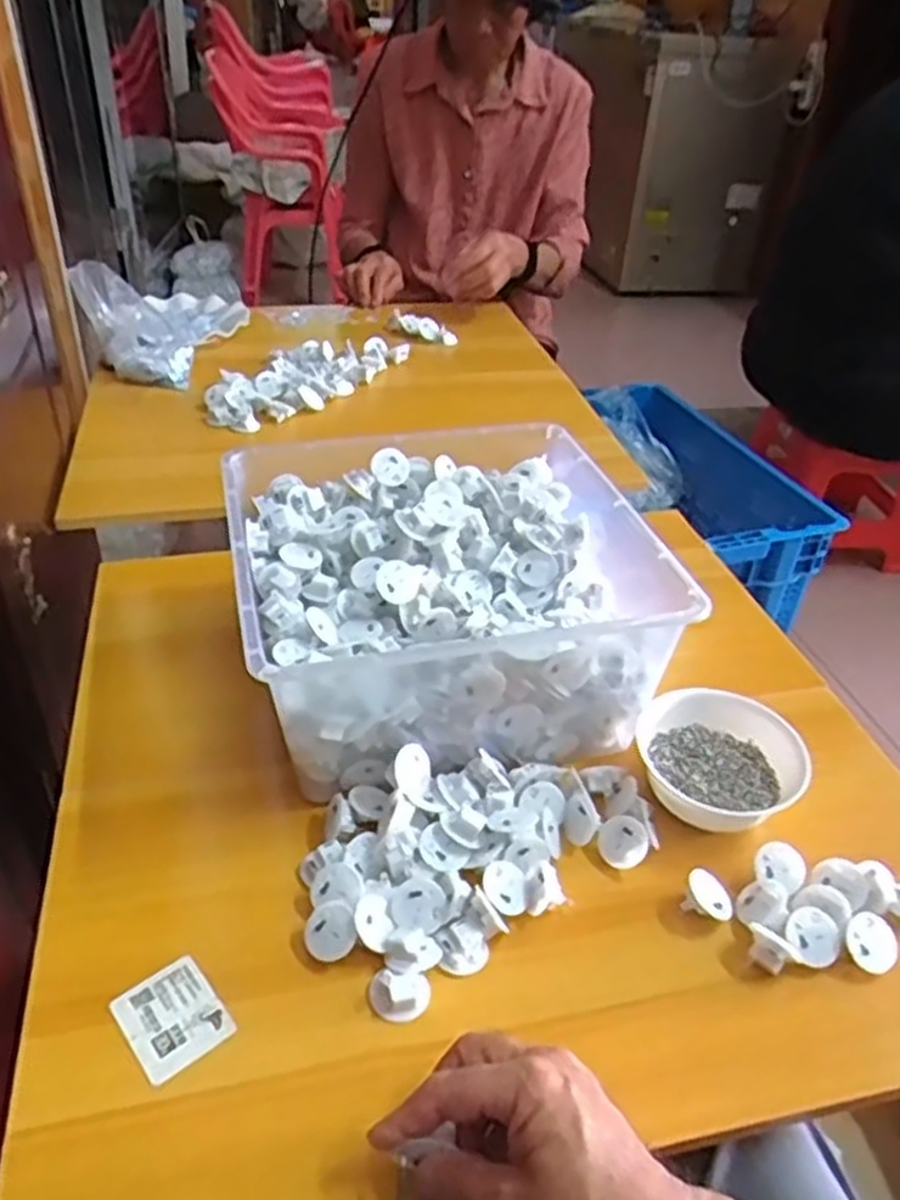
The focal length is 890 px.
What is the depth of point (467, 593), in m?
0.653
